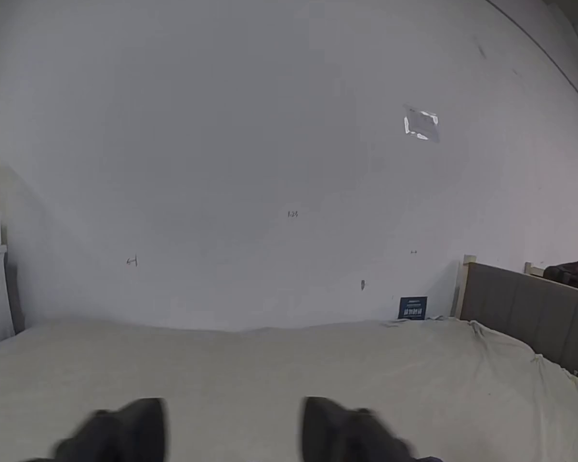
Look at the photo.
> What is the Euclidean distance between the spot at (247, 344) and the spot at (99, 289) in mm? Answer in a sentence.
The spot at (247, 344) and the spot at (99, 289) are 668 mm apart.
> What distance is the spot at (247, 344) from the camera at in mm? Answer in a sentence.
The distance from the camera to the spot at (247, 344) is 851 mm.
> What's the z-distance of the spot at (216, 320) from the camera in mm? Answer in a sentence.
In this image, the depth of the spot at (216, 320) is roughly 1034 mm.
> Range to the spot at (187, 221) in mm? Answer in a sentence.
From where the picture was taken, the spot at (187, 221) is about 1008 mm away.
